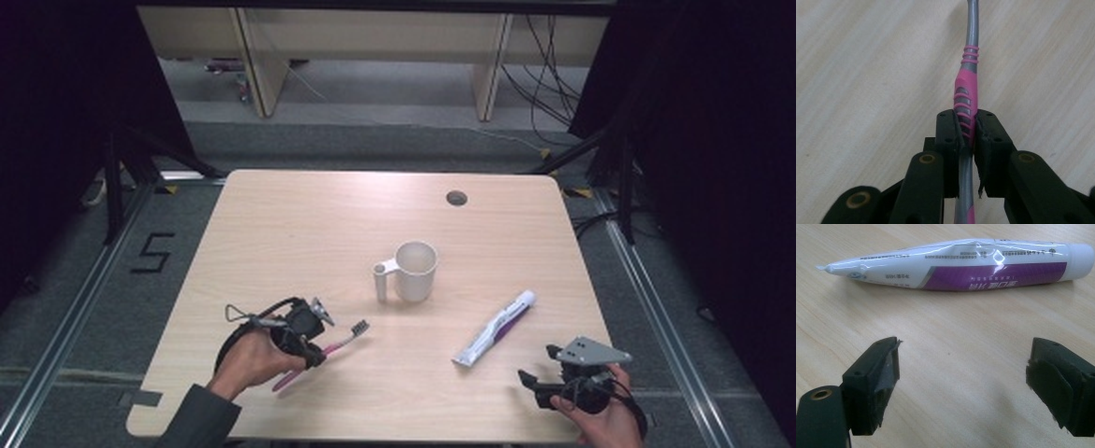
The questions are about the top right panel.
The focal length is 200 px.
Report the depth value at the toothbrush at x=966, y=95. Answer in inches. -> 3.7in
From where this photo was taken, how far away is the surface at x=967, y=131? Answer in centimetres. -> 9.3cm
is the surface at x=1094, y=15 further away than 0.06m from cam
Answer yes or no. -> Yes
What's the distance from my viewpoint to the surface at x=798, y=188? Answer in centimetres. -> 12.8cm
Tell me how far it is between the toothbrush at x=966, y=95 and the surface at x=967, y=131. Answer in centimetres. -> 1.7cm
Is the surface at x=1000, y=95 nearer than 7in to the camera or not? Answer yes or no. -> Yes
